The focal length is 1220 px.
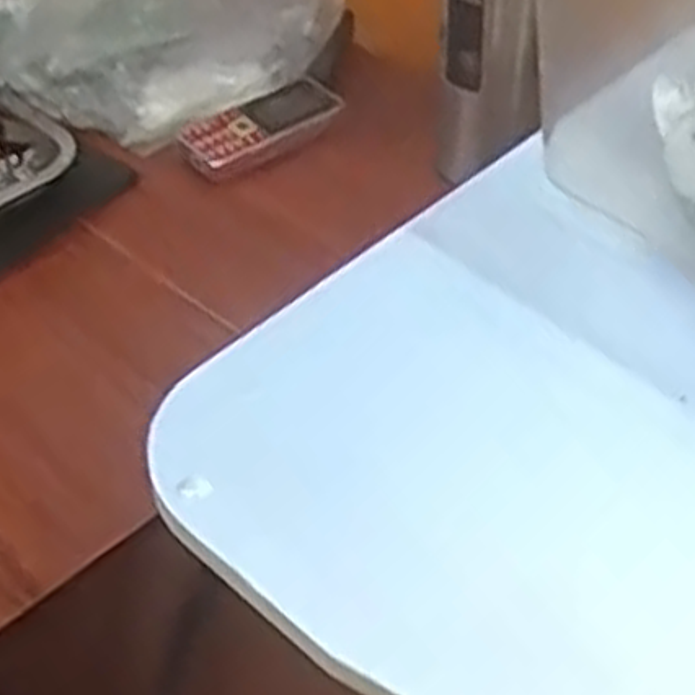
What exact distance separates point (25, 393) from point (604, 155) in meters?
0.438

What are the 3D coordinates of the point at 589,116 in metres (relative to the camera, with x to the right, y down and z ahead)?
(0.111, -0.105, 0.563)

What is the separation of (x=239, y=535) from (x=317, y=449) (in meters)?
0.046

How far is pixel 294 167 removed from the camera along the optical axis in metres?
0.903

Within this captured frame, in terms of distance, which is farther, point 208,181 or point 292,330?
point 208,181

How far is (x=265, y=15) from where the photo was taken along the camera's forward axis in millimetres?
876

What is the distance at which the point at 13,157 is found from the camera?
2.810 feet

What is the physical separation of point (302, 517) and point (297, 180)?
0.462m

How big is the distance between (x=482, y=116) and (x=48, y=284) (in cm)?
30.7

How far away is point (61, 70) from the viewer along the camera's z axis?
895mm

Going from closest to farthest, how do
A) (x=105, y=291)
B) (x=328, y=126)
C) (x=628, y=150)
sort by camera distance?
1. (x=628, y=150)
2. (x=105, y=291)
3. (x=328, y=126)

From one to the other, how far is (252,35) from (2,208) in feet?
0.755

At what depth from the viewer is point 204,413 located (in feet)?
1.503

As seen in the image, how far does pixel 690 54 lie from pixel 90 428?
457 millimetres

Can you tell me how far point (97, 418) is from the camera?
2.709 feet

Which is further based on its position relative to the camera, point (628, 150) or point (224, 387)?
point (628, 150)

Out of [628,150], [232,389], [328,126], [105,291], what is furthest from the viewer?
[328,126]

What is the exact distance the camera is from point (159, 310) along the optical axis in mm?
822

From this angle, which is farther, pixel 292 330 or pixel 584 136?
pixel 584 136

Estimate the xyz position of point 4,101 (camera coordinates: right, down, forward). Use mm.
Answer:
(-255, -182, 907)

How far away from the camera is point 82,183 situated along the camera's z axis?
831mm

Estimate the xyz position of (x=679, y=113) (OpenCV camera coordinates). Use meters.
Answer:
(0.148, -0.104, 0.549)

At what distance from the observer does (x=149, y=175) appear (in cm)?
86.8
